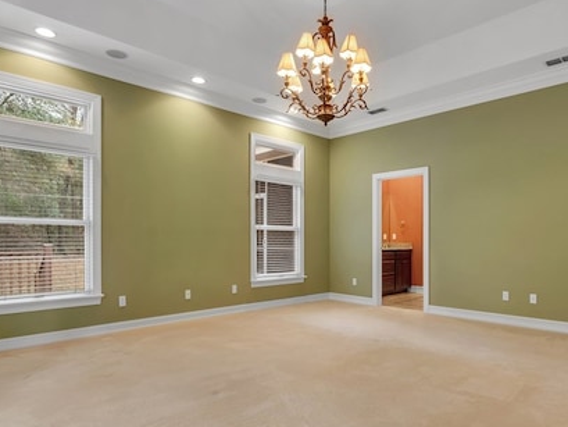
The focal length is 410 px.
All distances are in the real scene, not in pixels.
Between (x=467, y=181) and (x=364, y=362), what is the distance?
128 inches

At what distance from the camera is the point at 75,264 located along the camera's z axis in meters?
4.84

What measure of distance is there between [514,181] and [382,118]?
7.74 feet

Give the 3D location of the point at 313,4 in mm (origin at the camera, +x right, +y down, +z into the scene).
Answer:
(311, -2048, 4180)

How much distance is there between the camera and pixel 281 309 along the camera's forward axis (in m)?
6.29

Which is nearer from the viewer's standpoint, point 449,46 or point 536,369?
point 536,369

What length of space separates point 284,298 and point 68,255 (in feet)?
10.5

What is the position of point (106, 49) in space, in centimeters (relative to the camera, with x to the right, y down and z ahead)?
(-189, -174, 474)

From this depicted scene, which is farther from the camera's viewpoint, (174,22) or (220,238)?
(220,238)

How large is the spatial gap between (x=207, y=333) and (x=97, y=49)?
3.35 metres

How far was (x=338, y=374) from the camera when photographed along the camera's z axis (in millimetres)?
3189

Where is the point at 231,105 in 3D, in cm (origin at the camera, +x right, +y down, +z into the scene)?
(-74, -156, 618)

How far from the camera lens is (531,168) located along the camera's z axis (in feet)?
15.8

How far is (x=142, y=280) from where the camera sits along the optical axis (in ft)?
17.2

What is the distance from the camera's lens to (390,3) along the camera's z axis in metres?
4.10

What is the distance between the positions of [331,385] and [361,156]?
187 inches

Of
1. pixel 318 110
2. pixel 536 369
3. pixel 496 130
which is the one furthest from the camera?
pixel 496 130

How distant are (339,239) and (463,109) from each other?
2.97 m

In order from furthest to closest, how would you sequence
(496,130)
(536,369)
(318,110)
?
1. (496,130)
2. (318,110)
3. (536,369)

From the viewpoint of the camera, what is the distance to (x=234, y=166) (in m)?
6.23

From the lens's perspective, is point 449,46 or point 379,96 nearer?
point 449,46

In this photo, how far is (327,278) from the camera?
24.3 feet

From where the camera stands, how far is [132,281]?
518 centimetres
